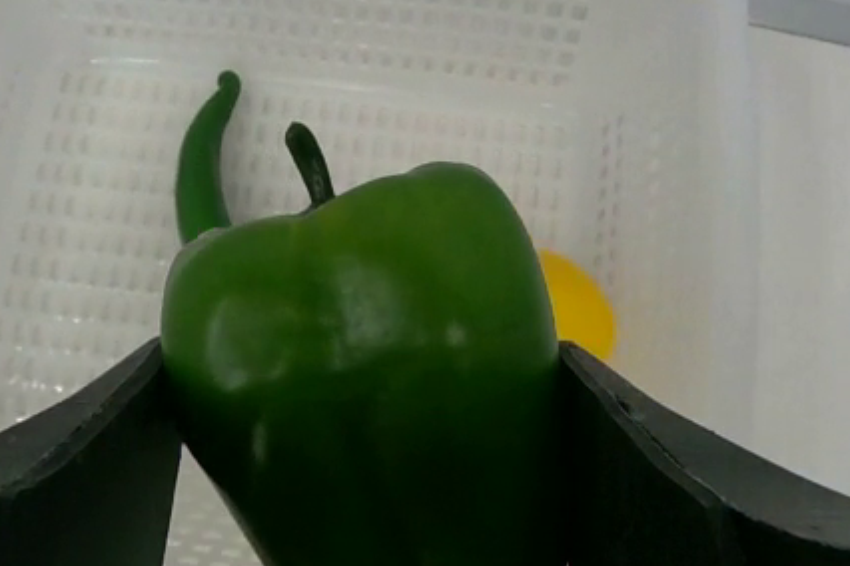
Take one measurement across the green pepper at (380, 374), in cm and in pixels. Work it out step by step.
Actual size ≈ 6.2 cm
Endpoints: (169, 382), (560, 369)
Size in the image = √((560 - 169)² + (382 - 369)²) = 391 px
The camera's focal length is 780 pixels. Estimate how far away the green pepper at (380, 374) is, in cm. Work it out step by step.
Distance from the camera = focal length × actual size / size in the image = 780 × 6.2 / 391 = 12.4 cm
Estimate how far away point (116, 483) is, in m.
0.10
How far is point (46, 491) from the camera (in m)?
0.08
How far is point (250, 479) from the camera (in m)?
0.12
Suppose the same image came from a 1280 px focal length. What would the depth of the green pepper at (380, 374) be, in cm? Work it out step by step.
Distance from the camera = focal length × actual size / size in the image = 1280 × 6.2 / 391 = 20.3 cm
